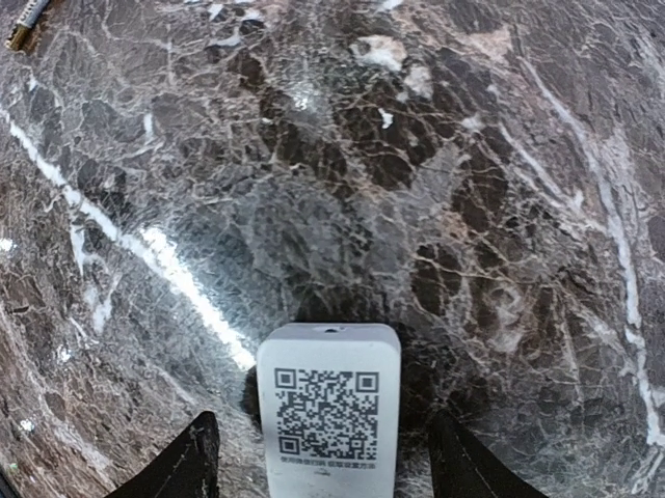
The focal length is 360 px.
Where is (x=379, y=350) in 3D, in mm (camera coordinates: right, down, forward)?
(13, 23, 78)

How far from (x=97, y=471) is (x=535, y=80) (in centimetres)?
23.7

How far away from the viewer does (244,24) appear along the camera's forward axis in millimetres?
103

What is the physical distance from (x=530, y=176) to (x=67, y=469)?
0.24 metres

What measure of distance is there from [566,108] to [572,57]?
20 millimetres

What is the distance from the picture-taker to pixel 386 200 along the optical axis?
0.10 metres

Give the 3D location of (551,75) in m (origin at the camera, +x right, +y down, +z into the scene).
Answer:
(0.071, -0.055, 0.086)

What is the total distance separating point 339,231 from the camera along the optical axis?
100mm

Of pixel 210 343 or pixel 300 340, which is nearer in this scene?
pixel 300 340

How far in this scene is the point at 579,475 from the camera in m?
0.09

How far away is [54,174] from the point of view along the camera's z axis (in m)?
0.12

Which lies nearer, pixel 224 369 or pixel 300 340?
pixel 300 340

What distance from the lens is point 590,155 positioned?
0.280 ft

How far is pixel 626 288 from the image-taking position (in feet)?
0.28

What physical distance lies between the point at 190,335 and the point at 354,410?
60mm

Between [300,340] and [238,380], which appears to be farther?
[238,380]

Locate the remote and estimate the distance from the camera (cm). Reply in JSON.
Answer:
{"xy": [327, 405], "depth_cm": 8.0}

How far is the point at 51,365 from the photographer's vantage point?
0.409 feet
